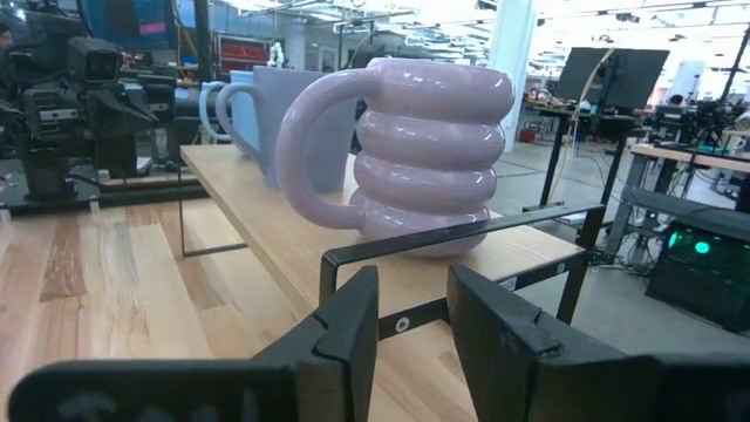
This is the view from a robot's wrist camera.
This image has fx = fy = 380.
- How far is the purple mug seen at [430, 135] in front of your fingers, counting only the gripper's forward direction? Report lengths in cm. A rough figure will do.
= 10
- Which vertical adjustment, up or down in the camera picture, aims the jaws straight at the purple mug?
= up
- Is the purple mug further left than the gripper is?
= no
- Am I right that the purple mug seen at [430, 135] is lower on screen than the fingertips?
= no
